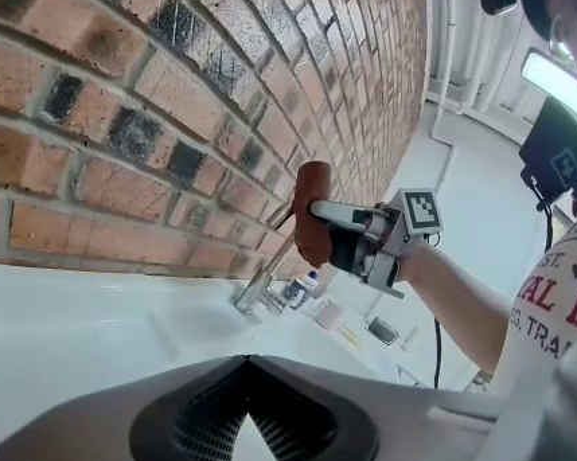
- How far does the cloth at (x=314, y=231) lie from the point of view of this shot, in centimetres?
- approx. 30.3 centimetres
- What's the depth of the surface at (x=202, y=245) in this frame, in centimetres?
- approx. 31.6 centimetres
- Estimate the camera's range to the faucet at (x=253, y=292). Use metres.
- approx. 0.412 metres
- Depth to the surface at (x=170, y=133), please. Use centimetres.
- approx. 19.6 centimetres
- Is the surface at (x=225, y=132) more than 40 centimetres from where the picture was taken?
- no
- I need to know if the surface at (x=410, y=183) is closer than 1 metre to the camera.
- no
